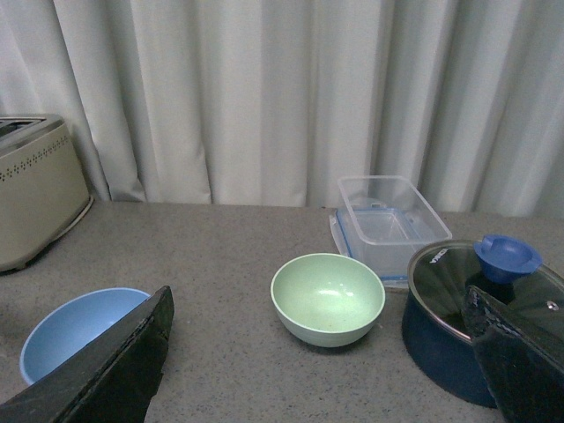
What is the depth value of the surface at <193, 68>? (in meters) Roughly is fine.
Close to 0.58 m.
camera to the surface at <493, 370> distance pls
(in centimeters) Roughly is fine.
Close to 9 cm.
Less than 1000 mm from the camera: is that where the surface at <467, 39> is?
yes
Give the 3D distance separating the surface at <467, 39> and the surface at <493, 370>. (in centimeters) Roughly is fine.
approx 63 cm
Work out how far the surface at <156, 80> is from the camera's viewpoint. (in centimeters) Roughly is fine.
Estimated at 58 cm.
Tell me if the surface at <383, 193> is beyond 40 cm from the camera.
yes
